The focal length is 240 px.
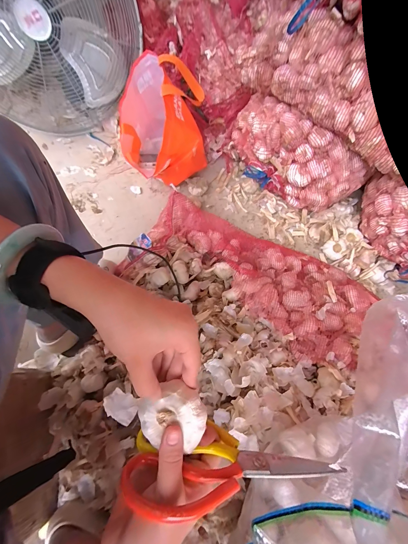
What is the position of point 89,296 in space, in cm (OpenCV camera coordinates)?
(-9.5, 2.1, 20.2)

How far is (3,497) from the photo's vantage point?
0.281m

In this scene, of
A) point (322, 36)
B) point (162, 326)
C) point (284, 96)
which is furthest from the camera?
point (284, 96)

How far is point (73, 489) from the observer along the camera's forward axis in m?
0.479

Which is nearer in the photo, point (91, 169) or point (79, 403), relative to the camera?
point (79, 403)

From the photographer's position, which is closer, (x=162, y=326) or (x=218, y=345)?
(x=162, y=326)

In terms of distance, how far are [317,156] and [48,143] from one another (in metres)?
0.861

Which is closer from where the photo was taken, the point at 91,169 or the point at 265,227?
the point at 265,227

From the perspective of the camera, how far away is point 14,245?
0.624 ft

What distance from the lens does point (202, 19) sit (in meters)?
0.753

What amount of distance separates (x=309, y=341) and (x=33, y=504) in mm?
599

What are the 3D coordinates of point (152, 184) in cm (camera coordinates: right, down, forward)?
(-16.9, -28.7, 80.1)

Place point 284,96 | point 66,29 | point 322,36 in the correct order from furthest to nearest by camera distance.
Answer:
point 66,29
point 284,96
point 322,36

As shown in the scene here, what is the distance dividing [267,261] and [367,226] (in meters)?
0.290

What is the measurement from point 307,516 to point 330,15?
0.806 metres

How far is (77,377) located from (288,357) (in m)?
0.463

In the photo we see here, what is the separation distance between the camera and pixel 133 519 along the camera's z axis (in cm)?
19.5

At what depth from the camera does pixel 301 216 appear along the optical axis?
0.733 meters

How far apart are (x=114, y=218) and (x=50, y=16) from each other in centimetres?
51.2

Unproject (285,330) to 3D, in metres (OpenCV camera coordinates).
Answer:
(0.171, 0.122, 0.513)

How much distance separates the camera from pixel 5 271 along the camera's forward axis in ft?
0.648

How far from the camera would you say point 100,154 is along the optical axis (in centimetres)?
83.7

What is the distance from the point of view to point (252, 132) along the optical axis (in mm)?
631
